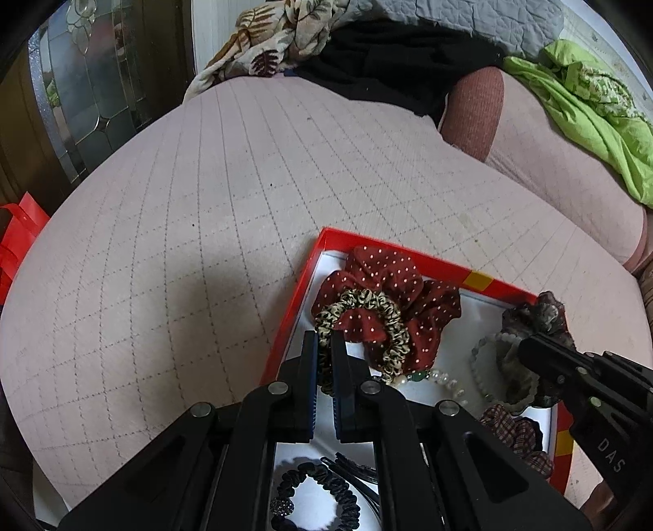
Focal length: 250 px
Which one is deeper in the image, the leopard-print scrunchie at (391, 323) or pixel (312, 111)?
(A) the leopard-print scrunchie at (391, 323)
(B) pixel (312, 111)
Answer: B
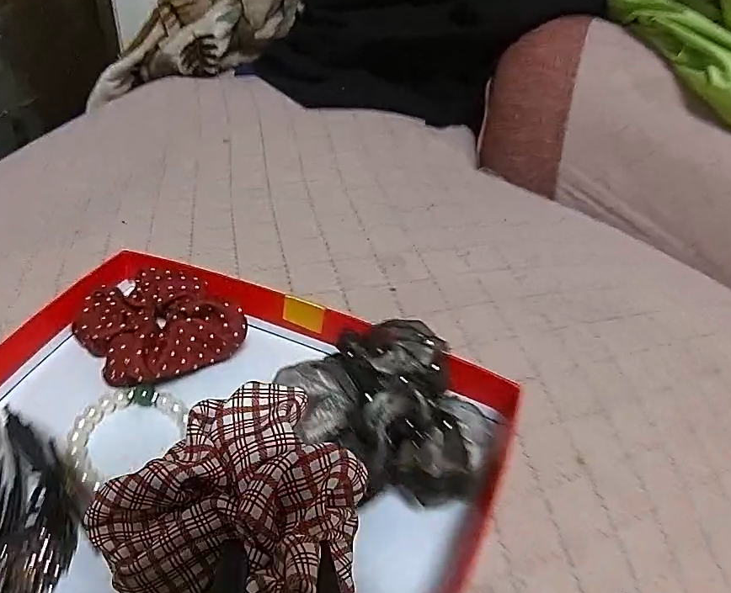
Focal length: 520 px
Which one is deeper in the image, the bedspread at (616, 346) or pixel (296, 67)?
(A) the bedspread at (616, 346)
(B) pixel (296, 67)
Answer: B
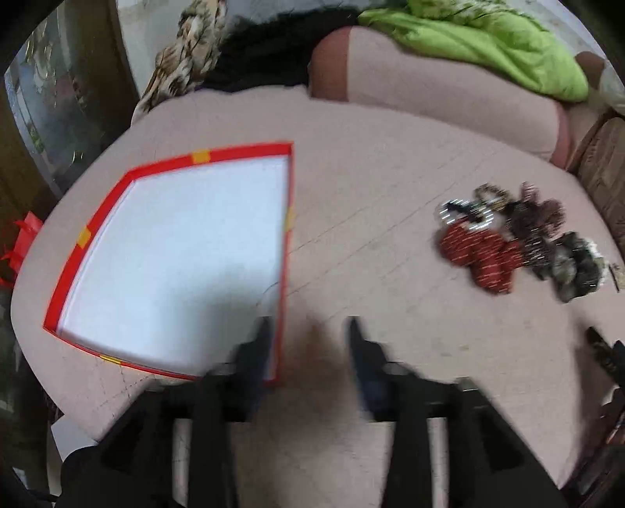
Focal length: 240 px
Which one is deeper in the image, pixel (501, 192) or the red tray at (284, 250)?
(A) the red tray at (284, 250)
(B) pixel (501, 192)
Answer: B
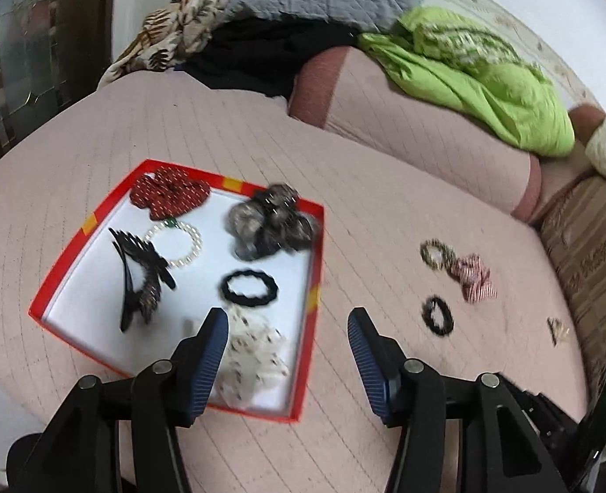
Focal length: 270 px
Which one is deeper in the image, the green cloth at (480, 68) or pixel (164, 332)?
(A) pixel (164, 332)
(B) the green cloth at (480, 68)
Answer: B
